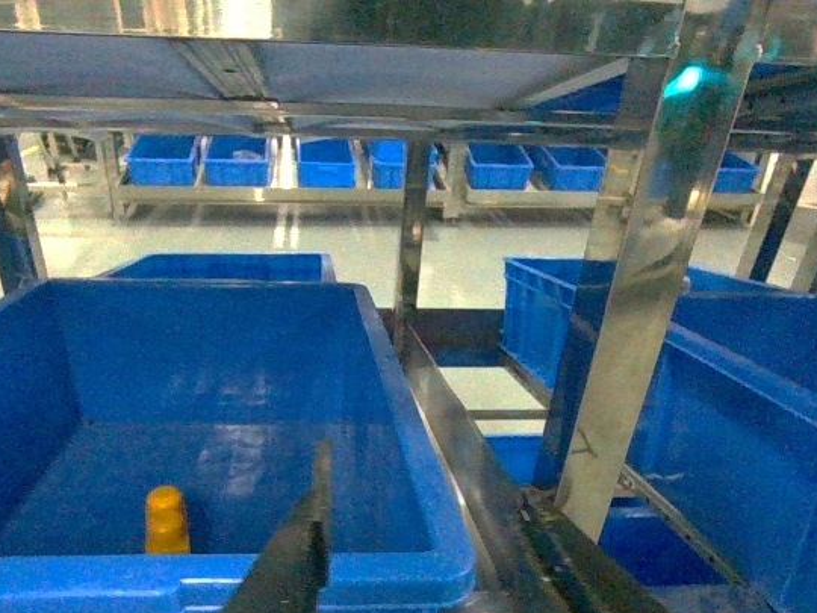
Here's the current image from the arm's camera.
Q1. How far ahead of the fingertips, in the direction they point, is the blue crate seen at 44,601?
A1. About 7.0 cm.

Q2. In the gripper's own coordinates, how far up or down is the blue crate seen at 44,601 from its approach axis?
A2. 10.9 cm down.

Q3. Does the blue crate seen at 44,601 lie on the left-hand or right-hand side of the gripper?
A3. Left.

